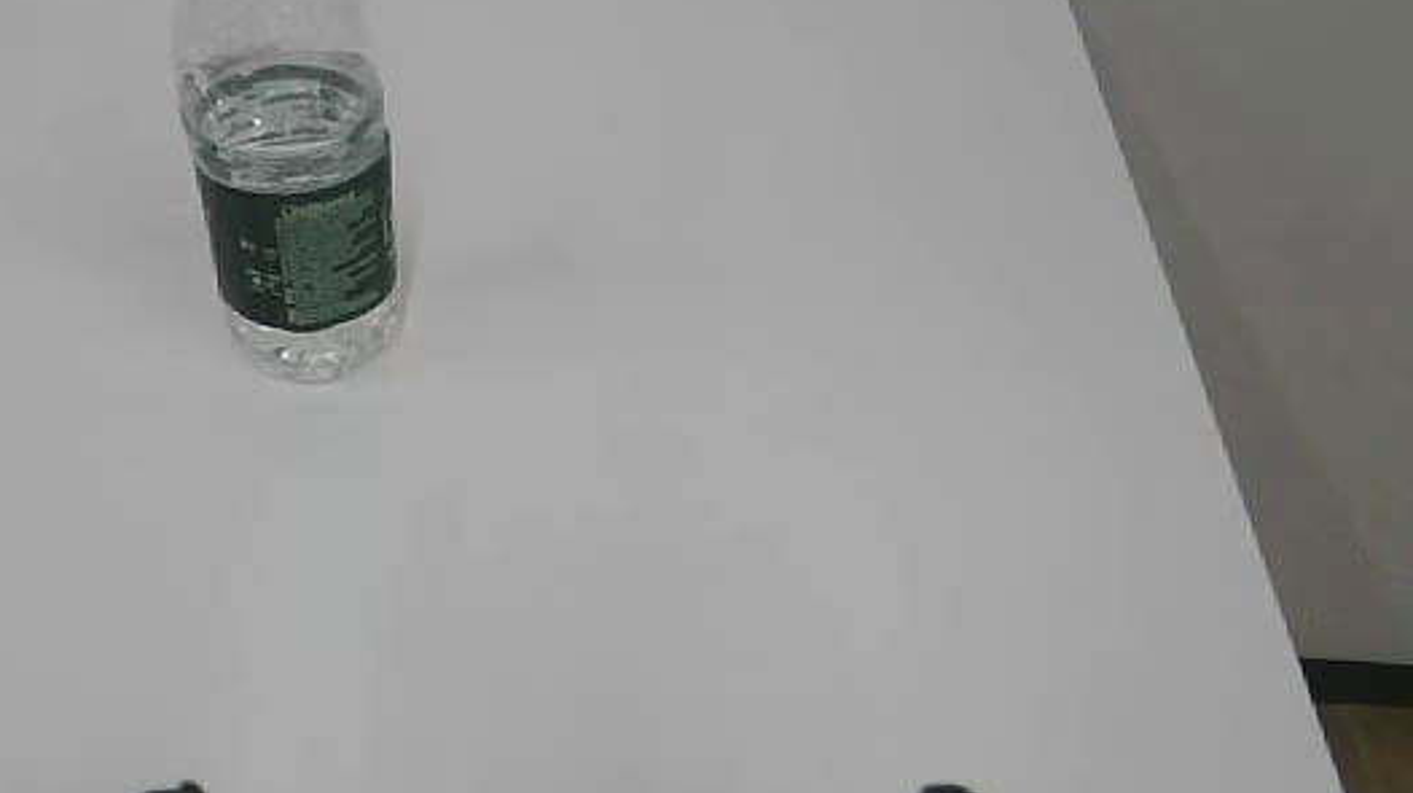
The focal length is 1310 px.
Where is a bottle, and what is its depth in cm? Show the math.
Position in the image: (291, 189)
Endpoints: (197, 181), (391, 151)
Size in the image = sqrt((391 - 197)^2 + (181 - 151)^2) = 196 px
Physical size: about 5.9 cm
Depth = focal length * physical size / size in the image = 1310 * 5.9 / 196 = 39.4 cm
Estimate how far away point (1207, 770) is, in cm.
38.3
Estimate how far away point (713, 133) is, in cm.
55.5
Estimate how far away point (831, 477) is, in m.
0.44
